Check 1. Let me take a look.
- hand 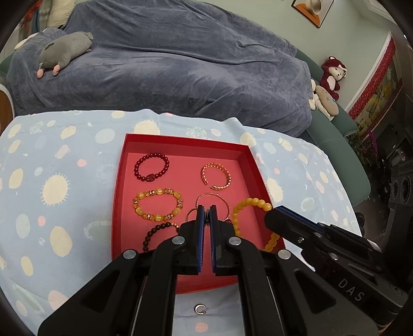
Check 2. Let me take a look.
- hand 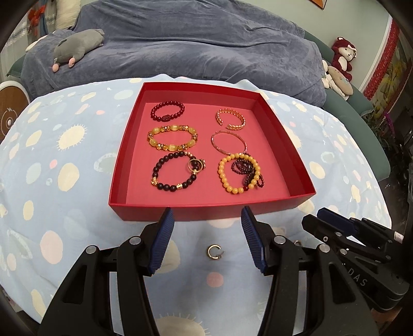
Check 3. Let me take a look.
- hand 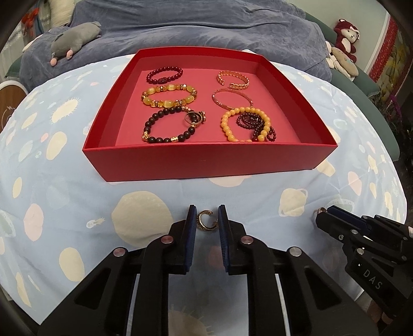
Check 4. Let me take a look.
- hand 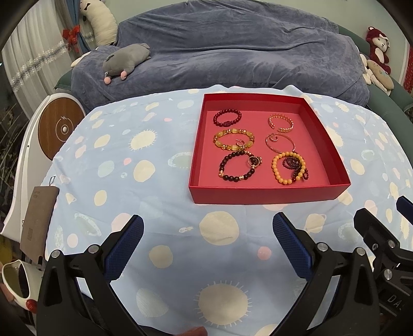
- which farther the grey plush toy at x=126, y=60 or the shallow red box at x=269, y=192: The grey plush toy.
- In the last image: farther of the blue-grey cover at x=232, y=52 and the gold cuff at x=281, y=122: The blue-grey cover.
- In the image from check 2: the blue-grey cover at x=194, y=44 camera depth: 787 mm.
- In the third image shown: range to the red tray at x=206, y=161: 122 mm.
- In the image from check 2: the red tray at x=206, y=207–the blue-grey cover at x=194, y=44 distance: 1050 mm.
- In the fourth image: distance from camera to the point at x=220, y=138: 305 mm.
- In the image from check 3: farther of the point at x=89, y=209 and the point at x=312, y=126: The point at x=312, y=126.
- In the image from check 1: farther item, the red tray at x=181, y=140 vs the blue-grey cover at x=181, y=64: The blue-grey cover.
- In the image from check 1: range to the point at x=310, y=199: 365 mm.
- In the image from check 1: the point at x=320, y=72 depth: 1379 mm.
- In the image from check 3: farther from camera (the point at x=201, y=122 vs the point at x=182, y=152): The point at x=201, y=122.
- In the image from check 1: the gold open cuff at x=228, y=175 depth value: 314 mm.
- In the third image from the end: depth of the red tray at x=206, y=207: 140 mm.
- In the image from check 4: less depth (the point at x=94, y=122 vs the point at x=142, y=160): The point at x=142, y=160.
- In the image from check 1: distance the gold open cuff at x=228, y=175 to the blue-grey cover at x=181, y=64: 762 mm.
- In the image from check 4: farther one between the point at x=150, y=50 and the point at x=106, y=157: The point at x=150, y=50.
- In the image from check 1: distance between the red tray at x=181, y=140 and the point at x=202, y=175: 74 mm.
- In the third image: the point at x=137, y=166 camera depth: 115 mm.
